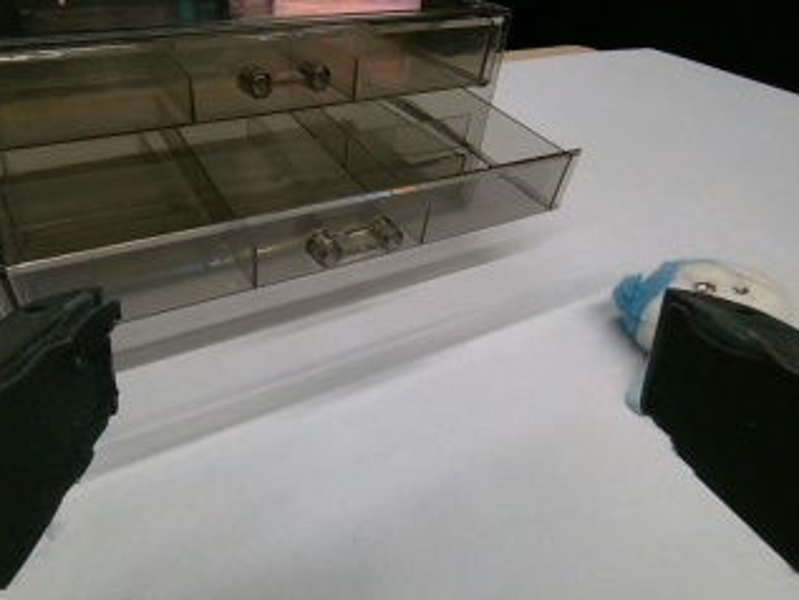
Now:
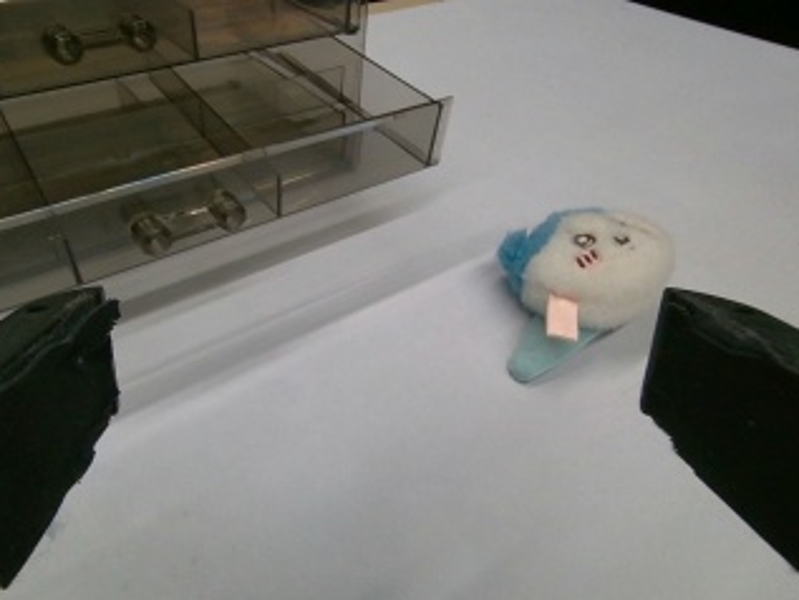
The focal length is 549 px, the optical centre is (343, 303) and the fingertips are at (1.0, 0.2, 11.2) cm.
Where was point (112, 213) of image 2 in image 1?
[290, 227]
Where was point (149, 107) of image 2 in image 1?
[287, 141]
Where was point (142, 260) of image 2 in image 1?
[310, 271]
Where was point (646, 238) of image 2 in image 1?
[765, 290]
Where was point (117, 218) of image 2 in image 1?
[294, 232]
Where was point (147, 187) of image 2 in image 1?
[328, 208]
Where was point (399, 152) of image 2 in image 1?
[521, 196]
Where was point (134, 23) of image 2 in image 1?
[314, 67]
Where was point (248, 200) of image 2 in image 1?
[400, 226]
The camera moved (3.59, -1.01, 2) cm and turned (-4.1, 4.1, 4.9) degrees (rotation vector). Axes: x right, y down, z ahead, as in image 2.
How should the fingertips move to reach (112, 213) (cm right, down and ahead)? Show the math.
Same point in image 1: (290, 227)
Lens distortion: small
Without the rotation = (290, 227) rotated by (4.1, -4.1, -4.9) degrees = (241, 192)
Parallax in x = 241 - 112 = 129 px
Pixels from centre = 241 - 343 = -102 px
Depth = (focal length × move right - pixels from centre × move ahead) / parallax = (549 × 3.59 - (-102) × 2) / 129 = (1970.91 - (-204)) / 129 = 2174.91 / 129 = 16.9 cm
Right of the camera = (x - centre x) × depth / focal length = (112 - 343) × 16.9 / 549 = -7.1 cm
Down from the camera = (y - centre y) × depth / focal length = (213 - 303) × 16.9 / 549 = -2.8 cm
Offset = (right, down, depth) - fingertips = (-7.1, -2.8, 16.9) - (1.0, 0.2, 11.2) = (-8.1, -3.0, 5.7) cm
If I closed now, would that point be between the fingertips? no
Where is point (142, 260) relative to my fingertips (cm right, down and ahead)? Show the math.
Same point in image 1: (310, 271)
Lens distortion: small
Without the rotation = (310, 271) rotated by (4.1, -4.1, -4.9) degrees = (266, 236)
Parallax in x = 266 - 142 = 124 px
Pixels from centre = 266 - 343 = -77 px
Depth = (focal length × move right - pixels from centre × move ahead) / parallax = (549 × 3.59 - (-77) × 2) / 124 = (1970.91 - (-154)) / 124 = 2124.91 / 124 = 17.1 cm
Right of the camera = (x - centre x) × depth / focal length = (142 - 343) × 17.1 / 549 = -6.3 cm
Down from the camera = (y - centre y) × depth / focal length = (260 - 303) × 17.1 / 549 = -1.3 cm
Offset = (right, down, depth) - fingertips = (-6.3, -1.3, 17.1) - (1.0, 0.2, 11.2) = (-7.3, -1.5, 5.9) cm
If I closed now, would that point be between the fingertips? no
